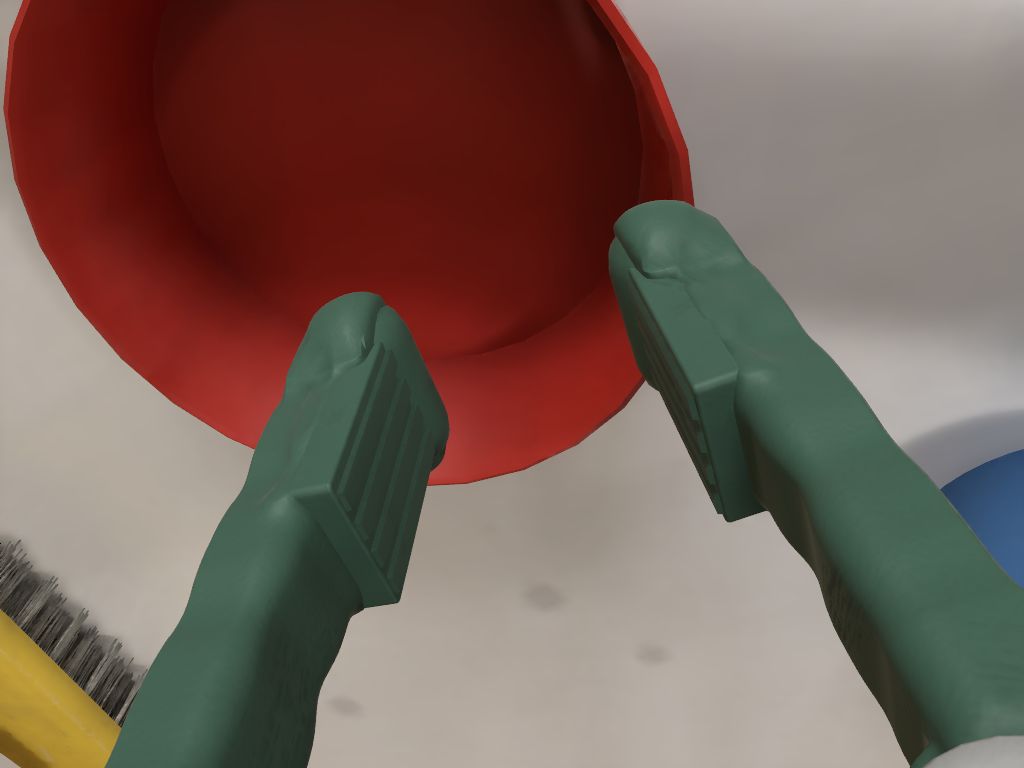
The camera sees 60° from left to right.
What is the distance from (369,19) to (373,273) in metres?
0.060

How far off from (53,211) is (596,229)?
0.114 meters

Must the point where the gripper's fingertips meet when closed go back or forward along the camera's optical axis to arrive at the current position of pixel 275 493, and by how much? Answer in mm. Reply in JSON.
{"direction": "back", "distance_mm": 31}

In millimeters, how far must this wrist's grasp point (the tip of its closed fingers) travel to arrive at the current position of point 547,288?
78

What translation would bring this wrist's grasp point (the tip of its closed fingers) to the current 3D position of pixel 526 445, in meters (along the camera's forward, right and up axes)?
(0.064, 0.002, -0.021)

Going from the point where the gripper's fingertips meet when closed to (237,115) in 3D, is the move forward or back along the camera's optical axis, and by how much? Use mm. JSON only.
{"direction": "forward", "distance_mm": 62}

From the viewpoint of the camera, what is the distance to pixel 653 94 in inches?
5.62

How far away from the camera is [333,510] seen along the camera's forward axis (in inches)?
4.11

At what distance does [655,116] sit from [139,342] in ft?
0.409

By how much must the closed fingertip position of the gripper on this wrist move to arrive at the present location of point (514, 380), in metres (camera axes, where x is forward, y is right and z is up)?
(0.080, -0.001, -0.006)

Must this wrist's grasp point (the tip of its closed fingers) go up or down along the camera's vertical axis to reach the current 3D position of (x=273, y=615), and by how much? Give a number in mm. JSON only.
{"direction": "down", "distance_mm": 32}

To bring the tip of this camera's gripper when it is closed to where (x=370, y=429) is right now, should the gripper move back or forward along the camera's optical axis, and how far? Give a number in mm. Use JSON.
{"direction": "back", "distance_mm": 21}

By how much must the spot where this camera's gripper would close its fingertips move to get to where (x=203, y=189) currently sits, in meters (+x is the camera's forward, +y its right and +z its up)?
(0.075, -0.075, 0.039)

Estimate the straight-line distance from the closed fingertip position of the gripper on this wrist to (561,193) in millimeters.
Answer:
71

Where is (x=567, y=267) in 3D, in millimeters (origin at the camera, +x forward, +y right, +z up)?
(208, 13, 27)

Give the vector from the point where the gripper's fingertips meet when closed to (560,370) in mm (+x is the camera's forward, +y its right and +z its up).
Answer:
(71, 9, -4)

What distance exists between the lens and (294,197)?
208 mm

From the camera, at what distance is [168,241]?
0.687 feet

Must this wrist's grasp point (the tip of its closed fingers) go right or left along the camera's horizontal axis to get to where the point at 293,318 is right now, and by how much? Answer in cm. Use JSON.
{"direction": "left", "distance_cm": 5.8}

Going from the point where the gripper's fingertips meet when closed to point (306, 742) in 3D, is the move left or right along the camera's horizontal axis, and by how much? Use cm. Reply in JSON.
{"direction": "left", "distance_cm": 2.4}
